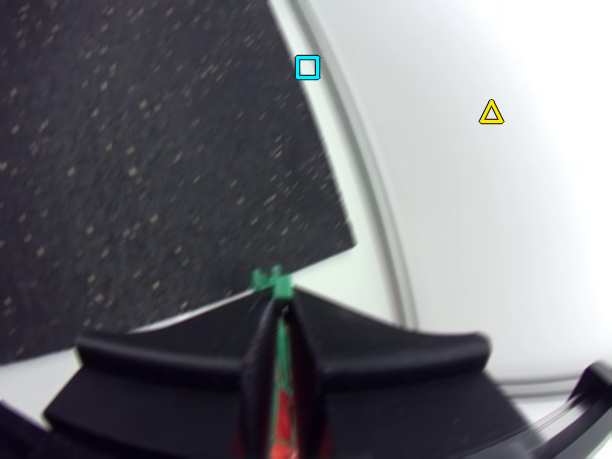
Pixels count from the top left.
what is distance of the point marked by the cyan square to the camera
0.544 metres.
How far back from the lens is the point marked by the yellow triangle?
0.388 metres.
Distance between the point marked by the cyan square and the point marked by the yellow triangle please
0.377 metres.
